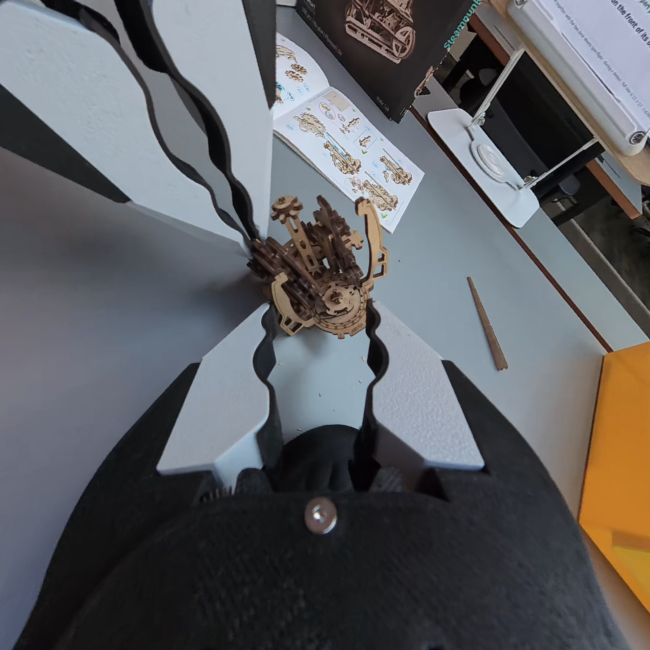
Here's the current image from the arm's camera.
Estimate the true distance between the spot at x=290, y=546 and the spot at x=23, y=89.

112 millimeters.

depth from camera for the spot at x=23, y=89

62 millimeters.

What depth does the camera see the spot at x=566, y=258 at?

461 millimeters.

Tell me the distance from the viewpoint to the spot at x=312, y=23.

351 millimeters.

